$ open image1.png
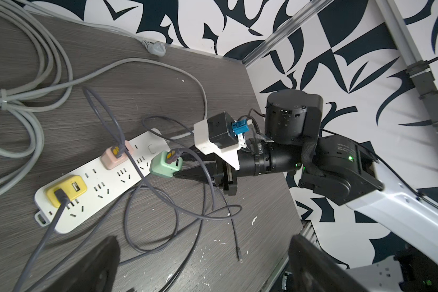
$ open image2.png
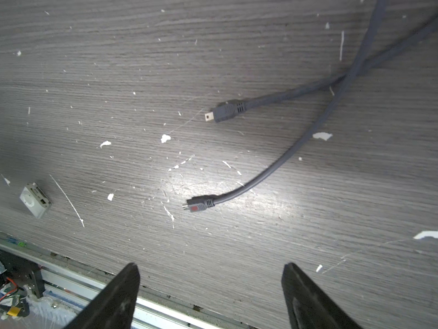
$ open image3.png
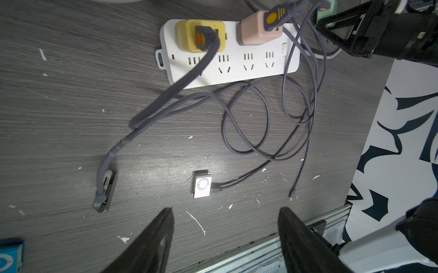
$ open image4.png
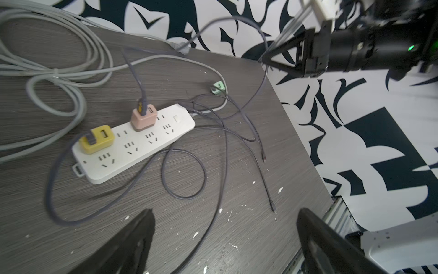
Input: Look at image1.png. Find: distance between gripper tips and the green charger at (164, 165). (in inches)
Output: The gap is 7.8 inches.
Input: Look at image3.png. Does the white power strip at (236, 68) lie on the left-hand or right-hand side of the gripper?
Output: I'd say right.
